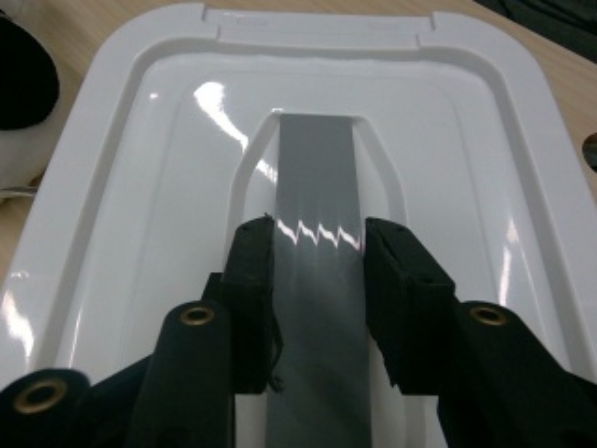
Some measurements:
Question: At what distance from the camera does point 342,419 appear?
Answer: about 9.1 cm

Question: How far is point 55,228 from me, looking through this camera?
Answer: about 16.0 cm

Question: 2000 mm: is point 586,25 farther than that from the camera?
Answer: no

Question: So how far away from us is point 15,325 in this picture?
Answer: about 13.0 cm

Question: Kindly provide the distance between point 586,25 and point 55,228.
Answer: about 170.2 cm

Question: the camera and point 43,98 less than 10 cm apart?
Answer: no

